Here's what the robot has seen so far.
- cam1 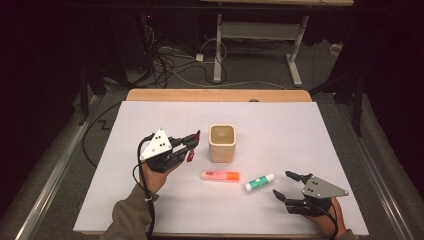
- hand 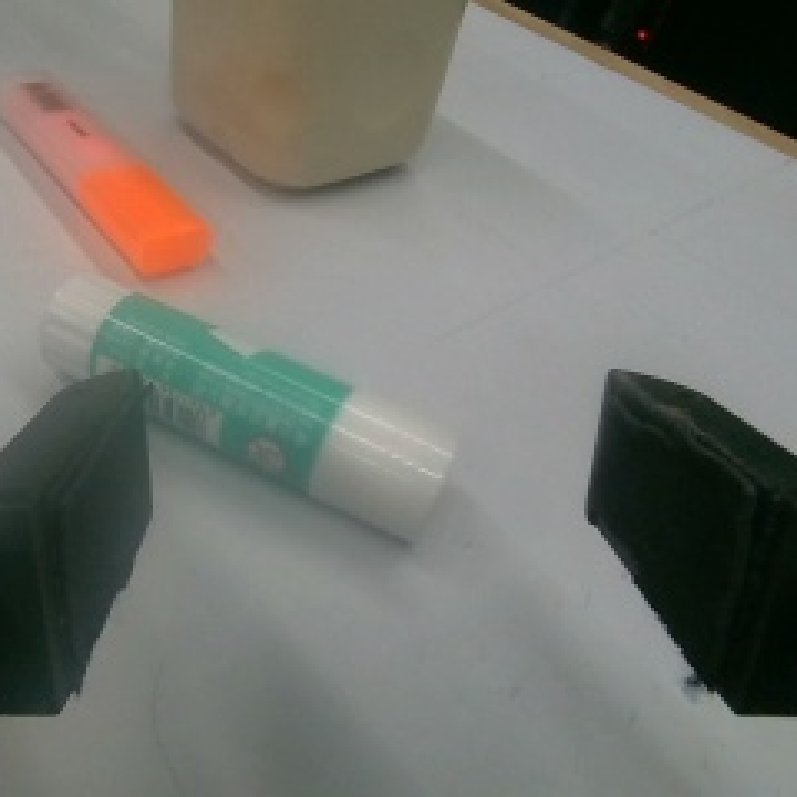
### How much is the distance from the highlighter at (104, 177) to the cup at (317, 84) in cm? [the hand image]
7.2 cm.

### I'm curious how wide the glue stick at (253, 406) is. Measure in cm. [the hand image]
2.4 cm.

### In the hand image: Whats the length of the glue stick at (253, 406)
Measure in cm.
9.5 cm.

